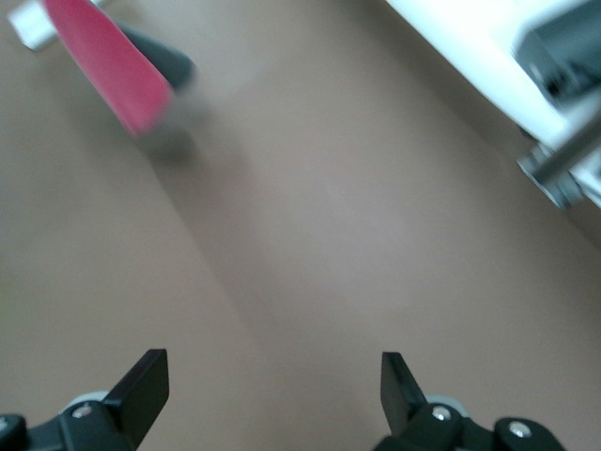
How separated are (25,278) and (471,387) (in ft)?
2.359

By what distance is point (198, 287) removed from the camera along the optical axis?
55.9 cm

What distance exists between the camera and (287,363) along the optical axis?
508 millimetres

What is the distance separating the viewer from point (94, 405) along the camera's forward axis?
0.371 feet

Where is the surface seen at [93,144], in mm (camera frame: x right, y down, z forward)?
(-387, -153, 667)

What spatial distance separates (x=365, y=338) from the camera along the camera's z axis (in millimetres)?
500

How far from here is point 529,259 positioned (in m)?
0.491

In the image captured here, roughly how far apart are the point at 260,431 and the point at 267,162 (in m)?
0.399

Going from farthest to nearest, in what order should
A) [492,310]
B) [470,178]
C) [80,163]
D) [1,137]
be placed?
[1,137]
[80,163]
[470,178]
[492,310]

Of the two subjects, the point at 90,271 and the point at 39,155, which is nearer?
the point at 90,271

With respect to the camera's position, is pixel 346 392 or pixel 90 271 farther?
pixel 90 271

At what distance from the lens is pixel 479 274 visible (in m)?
0.497

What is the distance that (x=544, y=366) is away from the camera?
457 millimetres

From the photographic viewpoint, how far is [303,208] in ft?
1.854

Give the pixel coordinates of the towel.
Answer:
(109, 56)

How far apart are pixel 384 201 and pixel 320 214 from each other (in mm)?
98

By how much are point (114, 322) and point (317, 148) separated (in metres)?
0.424

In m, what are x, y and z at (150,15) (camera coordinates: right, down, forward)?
(-0.307, -0.426, 0.725)
